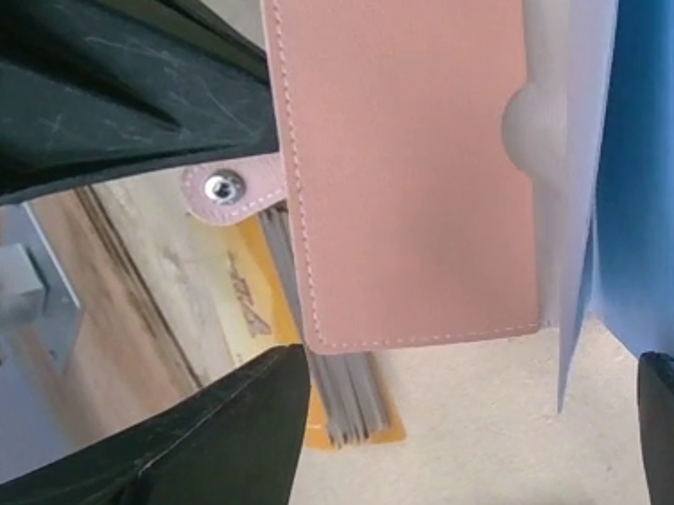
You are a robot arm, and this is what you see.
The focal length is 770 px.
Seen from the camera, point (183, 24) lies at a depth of 197 millimetres.
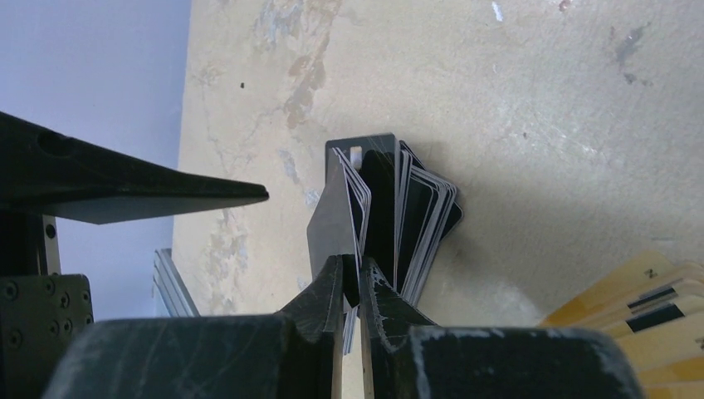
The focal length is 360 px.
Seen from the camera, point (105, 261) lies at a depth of 550 millimetres.
